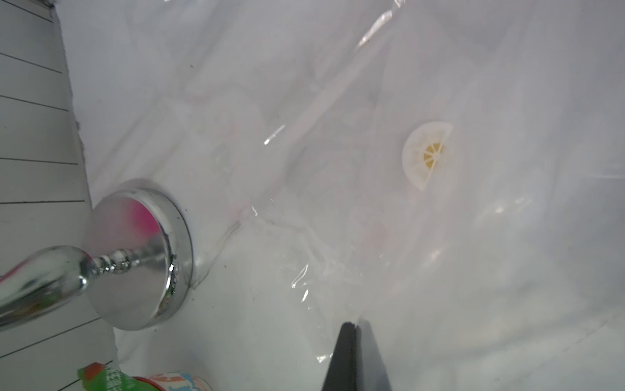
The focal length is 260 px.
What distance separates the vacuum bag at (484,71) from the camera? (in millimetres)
178 millimetres

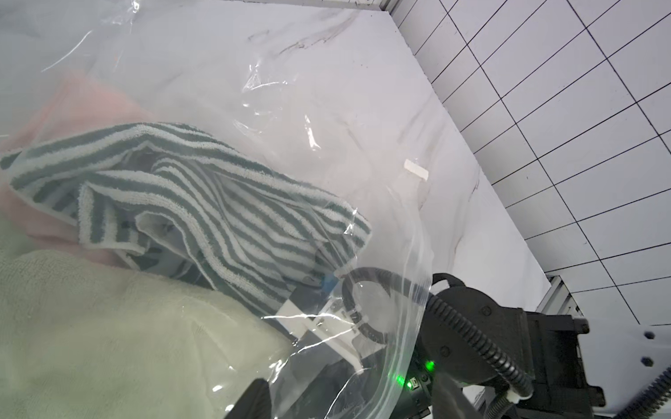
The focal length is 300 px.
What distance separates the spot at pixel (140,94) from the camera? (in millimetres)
360 millimetres

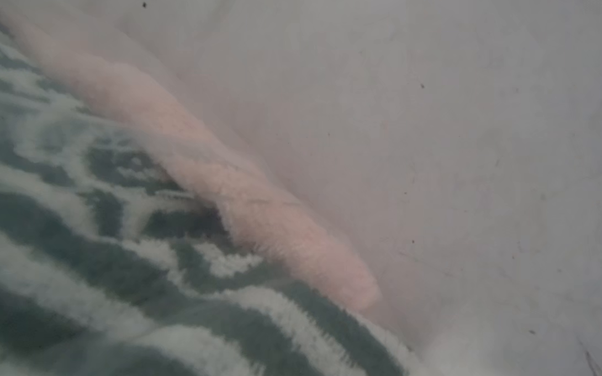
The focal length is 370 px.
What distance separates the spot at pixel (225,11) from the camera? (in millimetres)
156 millimetres

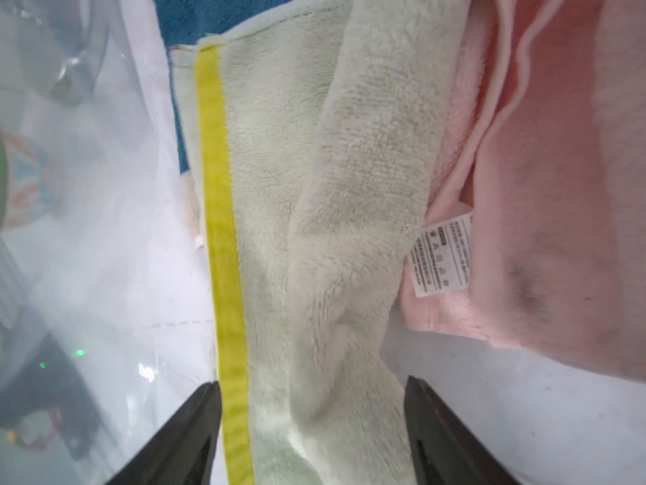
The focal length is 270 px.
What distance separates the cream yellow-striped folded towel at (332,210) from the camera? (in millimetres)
118 millimetres

